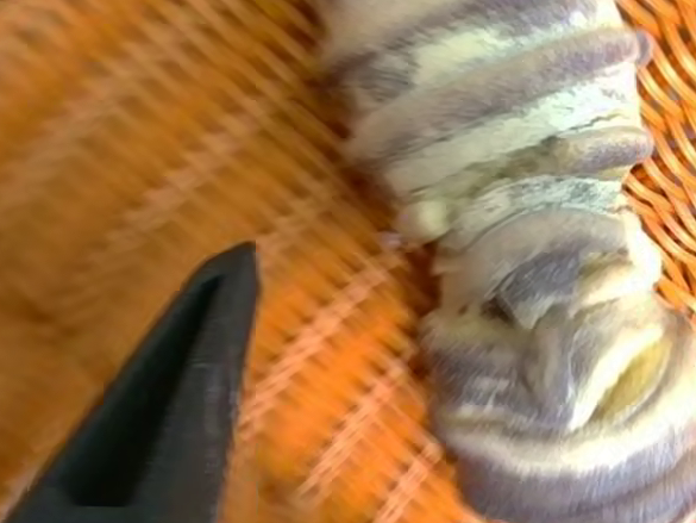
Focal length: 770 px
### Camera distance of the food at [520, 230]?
157 millimetres

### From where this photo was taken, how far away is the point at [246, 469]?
181 millimetres

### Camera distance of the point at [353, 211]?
189 millimetres

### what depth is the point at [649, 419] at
156 millimetres

